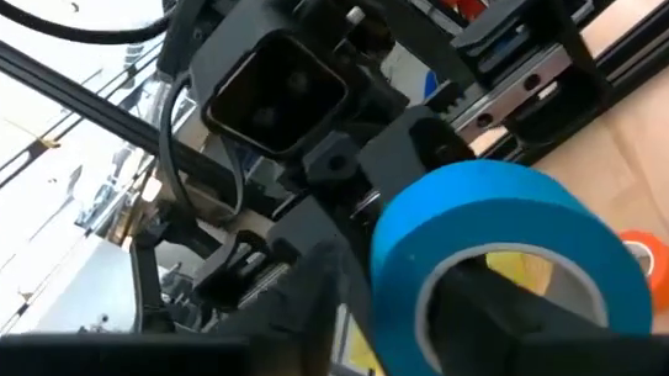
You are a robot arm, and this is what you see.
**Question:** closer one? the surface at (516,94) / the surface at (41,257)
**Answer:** surface at (516,94)

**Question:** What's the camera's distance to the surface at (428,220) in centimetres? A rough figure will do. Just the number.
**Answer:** 9

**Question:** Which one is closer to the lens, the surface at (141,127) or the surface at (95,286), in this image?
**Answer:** surface at (141,127)

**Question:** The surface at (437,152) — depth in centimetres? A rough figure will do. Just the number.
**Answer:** 15

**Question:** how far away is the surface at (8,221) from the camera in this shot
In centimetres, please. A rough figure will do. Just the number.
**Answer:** 320

